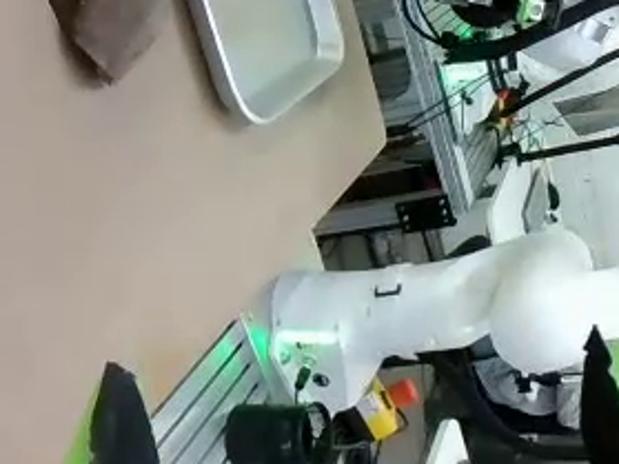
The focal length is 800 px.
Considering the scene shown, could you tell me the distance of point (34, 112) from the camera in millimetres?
503

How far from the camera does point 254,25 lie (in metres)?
0.799

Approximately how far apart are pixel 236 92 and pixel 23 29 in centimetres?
24.3

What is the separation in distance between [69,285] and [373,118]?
65.3cm

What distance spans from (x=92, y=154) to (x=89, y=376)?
155mm

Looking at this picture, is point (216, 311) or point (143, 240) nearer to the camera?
point (143, 240)

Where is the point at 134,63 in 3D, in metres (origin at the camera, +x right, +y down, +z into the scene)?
(-0.137, -0.128, 0.600)

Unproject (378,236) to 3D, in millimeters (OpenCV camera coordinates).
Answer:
(229, 17, 2672)

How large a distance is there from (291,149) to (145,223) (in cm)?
28.0

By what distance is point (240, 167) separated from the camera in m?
0.741

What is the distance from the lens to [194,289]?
652 millimetres

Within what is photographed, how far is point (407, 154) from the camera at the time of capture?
228.0 centimetres

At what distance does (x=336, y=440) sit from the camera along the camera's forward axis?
40.81 inches

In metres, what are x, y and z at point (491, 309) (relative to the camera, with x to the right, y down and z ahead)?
(0.213, 0.093, 0.921)

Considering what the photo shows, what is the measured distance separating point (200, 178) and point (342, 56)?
0.394 m

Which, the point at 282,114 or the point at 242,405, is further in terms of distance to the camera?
the point at 242,405

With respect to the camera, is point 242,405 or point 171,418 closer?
point 171,418

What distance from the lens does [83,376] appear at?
519mm

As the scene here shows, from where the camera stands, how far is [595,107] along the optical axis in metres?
3.030

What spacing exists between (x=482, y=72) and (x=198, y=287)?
5.629ft

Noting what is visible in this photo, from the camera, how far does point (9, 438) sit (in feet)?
1.478

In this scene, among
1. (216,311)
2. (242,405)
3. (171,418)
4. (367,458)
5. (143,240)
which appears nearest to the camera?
(143,240)

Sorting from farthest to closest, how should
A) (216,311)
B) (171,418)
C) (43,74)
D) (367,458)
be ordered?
(367,458), (171,418), (216,311), (43,74)
